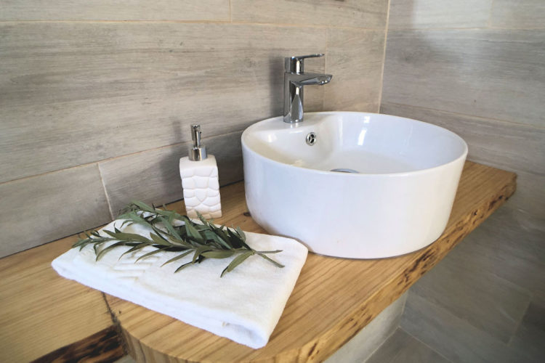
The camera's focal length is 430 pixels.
Prompt: Figure out whether the leafy sprig or the white textured dispenser bottle is nearer the camera.
Response: Pretty sure it's the leafy sprig.

Prompt: Measure longest side of the white textured dispenser bottle.
Response: That's around 169mm.

Prompt: What is the depth value of the white folded towel?
Response: It's roughly 607mm from the lens.

